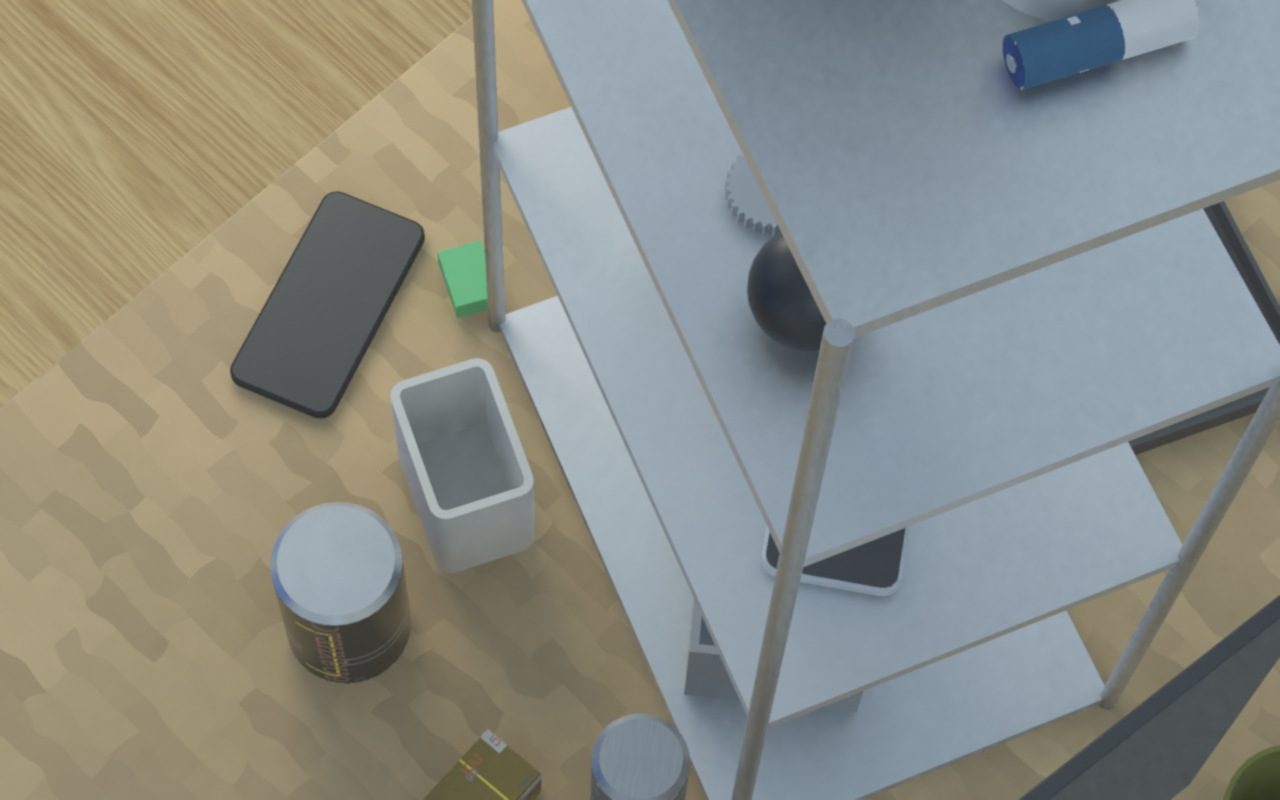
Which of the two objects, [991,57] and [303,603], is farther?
[303,603]

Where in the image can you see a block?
(465, 277)

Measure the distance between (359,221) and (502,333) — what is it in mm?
119

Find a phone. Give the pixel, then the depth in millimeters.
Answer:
[327,304], 1752 millimeters

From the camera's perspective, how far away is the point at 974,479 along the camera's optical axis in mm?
1217

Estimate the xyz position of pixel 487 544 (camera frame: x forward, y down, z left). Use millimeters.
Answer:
(1666, 86, 91)

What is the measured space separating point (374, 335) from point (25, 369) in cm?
101.7

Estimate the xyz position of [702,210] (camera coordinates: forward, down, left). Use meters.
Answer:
(1.268, -0.086, -0.028)

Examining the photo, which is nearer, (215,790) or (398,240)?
(215,790)

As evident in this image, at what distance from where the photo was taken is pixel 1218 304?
125.6 cm

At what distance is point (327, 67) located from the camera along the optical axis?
282.3 cm

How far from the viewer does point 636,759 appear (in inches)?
59.25

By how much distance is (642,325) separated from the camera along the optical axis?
1497 millimetres

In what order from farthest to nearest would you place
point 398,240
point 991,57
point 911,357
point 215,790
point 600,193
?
point 398,240 > point 215,790 > point 600,193 > point 911,357 > point 991,57

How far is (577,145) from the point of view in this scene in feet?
5.057

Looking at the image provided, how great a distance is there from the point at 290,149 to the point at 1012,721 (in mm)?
1340

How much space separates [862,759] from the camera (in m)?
1.638

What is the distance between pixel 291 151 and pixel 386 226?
1.032 m

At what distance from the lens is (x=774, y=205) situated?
3.328 feet
